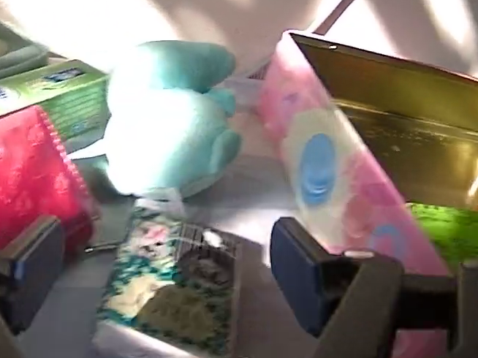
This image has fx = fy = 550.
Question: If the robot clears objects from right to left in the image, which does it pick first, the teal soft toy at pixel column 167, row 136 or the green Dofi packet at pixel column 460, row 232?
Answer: the green Dofi packet

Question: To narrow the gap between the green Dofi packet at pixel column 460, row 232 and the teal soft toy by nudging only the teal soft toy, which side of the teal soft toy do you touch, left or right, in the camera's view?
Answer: left

